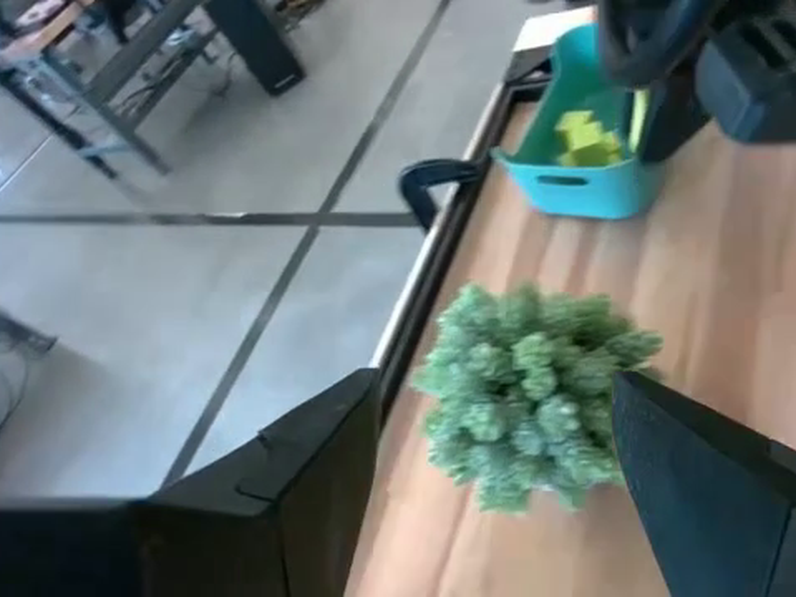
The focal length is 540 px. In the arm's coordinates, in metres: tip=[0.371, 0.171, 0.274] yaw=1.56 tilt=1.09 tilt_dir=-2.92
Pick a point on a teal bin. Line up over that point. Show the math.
Teal bin: pixel (609, 193)
Going straight down, the gripper lands: below the picture
Gap right in the picture ≈ 0.030 m
Gap up in the picture ≈ 0.308 m
Picture right, in the arm's axes = (cos(yaw), sin(yaw)) = (cos(1.56), sin(1.56)) = (0.011, 1.000)
Picture up, in the arm's axes = (-sin(yaw), cos(yaw)) = (-1.000, 0.011)
Move = gap right * picture right + gap up * picture up = 0.030 * (0.011, 1.000) + 0.308 * (-1.000, 0.011) = (-0.308, 0.033) m
Goal = tip + move = (0.371, 0.171) + (-0.308, 0.033) = (0.063, 0.204) m
Length of the move = sqrt((-0.308)^2 + 0.033^2) = 0.310 m
Lined up before moving (within 0.02 m)? 0.310 >= 0.02, so no
